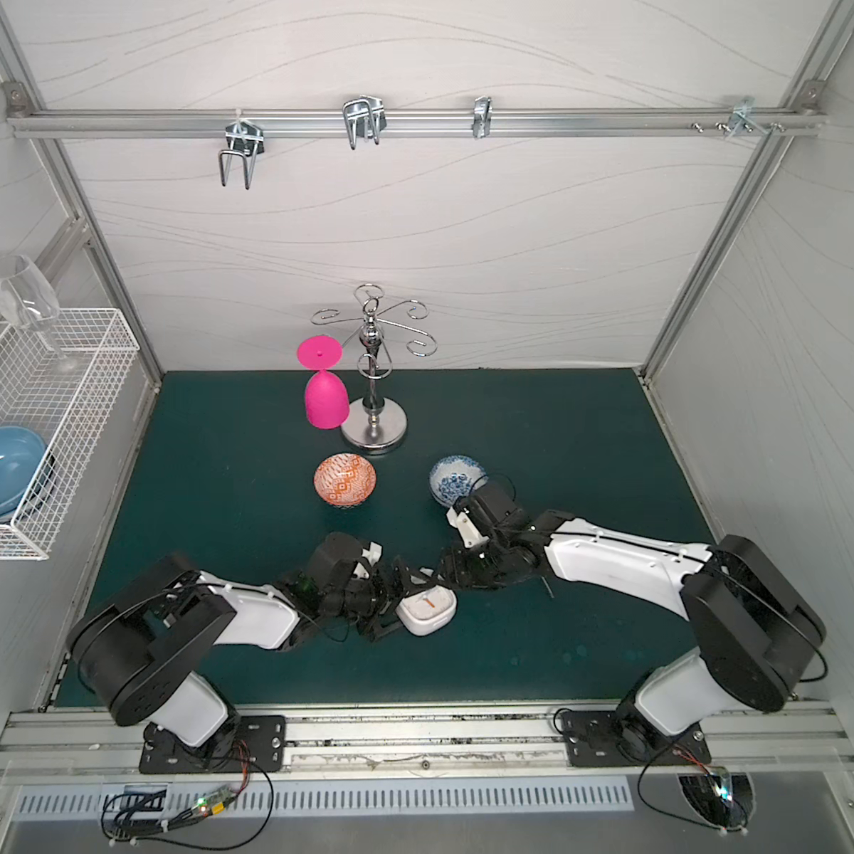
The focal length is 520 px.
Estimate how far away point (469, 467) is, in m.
1.015
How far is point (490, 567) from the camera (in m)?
0.755
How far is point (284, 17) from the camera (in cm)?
73.8
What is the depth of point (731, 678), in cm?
46.8
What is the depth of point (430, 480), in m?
0.992
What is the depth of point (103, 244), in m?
0.983
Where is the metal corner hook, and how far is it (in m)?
(741, 117), 0.777 m
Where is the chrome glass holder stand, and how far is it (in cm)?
(375, 424), 111.4 cm
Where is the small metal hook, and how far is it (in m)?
(482, 121), 0.794 m
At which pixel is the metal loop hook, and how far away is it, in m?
(365, 118), 0.777 m
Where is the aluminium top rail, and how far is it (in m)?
(24, 119), 0.773 m
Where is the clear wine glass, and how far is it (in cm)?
(31, 304), 70.8 cm
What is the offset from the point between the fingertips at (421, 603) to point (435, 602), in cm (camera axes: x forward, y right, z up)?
0.6, 2.2, 0.0
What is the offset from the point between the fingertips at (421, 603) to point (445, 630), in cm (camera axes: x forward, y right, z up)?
0.2, 3.9, -4.4
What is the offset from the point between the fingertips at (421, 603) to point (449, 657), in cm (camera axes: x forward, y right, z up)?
-1.2, 4.3, -8.2
